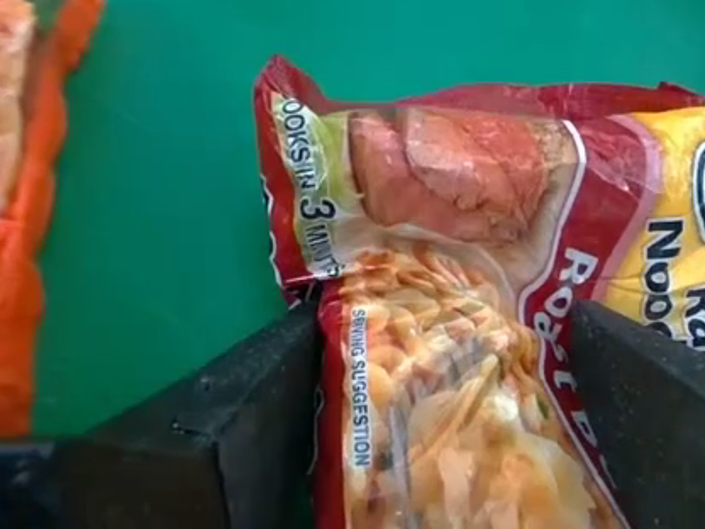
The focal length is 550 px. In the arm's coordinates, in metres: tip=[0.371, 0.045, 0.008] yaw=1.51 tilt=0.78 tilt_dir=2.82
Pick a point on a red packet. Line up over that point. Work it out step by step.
Red packet: at (478, 258)
Going straight down, the gripper lands at: (450, 324)
Gap right in the picture ≈ 0.001 m
Gap up in the picture ≈ 0.008 m
Picture right, in the arm's axes = (cos(yaw), sin(yaw)) = (cos(1.51), sin(1.51)) = (0.061, 0.998)
Picture up, in the arm's axes = (-sin(yaw), cos(yaw)) = (-0.998, 0.061)
Move = gap right × picture right + gap up × picture up = 0.001 × (0.061, 0.998) + 0.008 × (-0.998, 0.061) = (-0.008, 0.001) m
Goal = tip + move = (0.371, 0.045) + (-0.008, 0.001) = (0.363, 0.046) m
Length of the move = √((-0.008)² + 0.001²) = 0.008 m
Lined up before moving (within 0.02 m)? 0.008 < 0.02, so yes
